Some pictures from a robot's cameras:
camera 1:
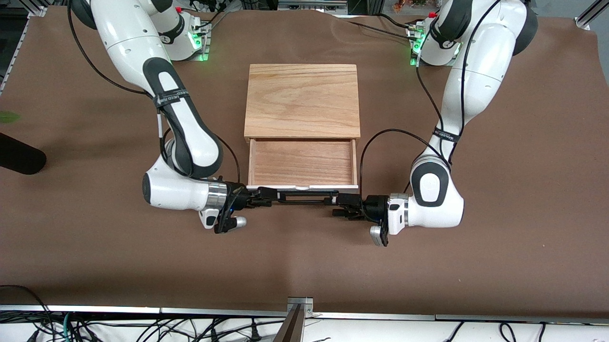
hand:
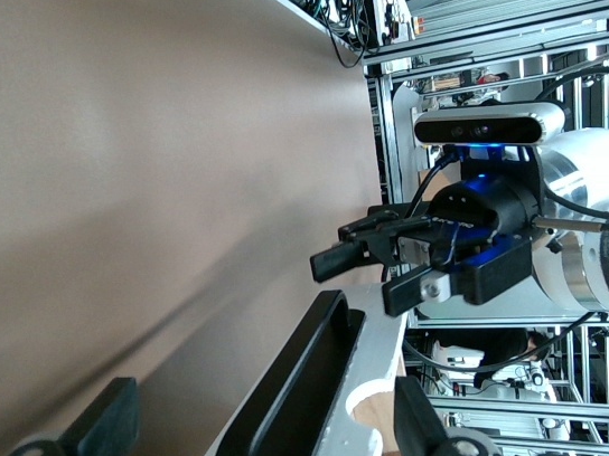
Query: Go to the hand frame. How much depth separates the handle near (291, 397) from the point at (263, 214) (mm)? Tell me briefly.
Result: 341 mm farther.
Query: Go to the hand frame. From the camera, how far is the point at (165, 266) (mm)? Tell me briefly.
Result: It's about 355 mm away.
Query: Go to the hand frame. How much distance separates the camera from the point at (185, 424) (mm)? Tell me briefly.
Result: Roughly 365 mm from the viewpoint.
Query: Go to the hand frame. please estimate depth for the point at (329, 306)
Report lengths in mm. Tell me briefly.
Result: I'd estimate 259 mm.
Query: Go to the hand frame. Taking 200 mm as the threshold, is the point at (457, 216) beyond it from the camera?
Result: yes
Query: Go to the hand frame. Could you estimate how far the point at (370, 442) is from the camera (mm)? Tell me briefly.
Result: Roughly 198 mm.
